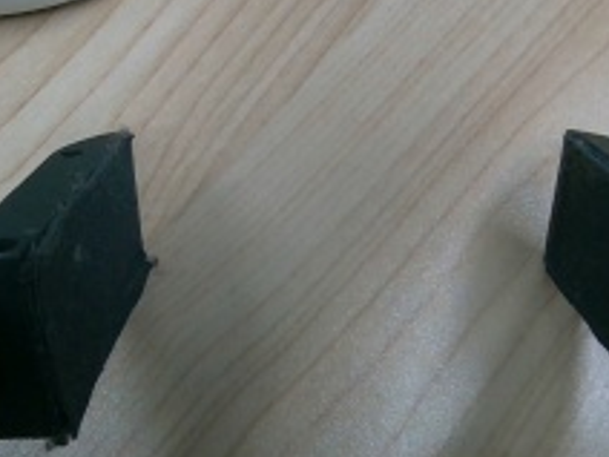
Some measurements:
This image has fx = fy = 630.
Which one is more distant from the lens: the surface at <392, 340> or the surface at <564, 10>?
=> the surface at <564, 10>
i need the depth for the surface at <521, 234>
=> 108 millimeters
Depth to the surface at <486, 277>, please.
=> 105 millimeters
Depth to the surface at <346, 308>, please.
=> 103 millimeters
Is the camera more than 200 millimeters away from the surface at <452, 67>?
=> no
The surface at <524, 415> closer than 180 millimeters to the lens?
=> yes
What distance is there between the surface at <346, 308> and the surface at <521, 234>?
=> 33 millimeters
